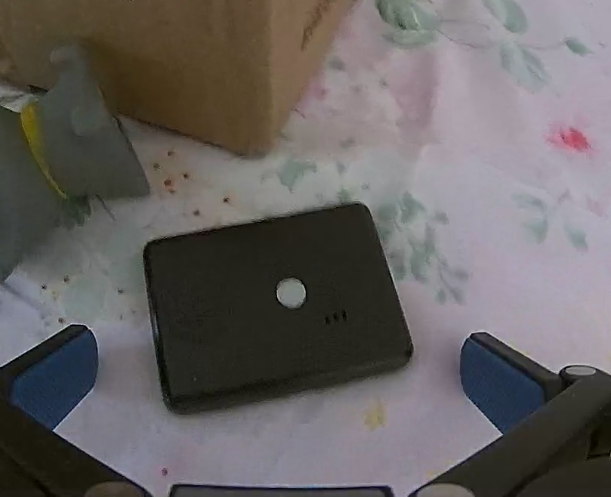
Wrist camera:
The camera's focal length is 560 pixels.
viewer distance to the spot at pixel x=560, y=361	15.5 centimetres.
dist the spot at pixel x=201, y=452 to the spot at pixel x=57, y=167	8.6 centimetres.
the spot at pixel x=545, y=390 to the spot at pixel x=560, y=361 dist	6.9 centimetres.
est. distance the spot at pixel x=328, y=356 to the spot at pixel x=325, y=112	8.6 centimetres.
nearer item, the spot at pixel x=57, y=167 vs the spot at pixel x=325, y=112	The spot at pixel x=57, y=167.
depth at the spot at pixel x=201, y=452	14.0 centimetres.
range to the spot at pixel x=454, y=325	15.9 centimetres.
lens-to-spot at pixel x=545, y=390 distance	9.5 centimetres.
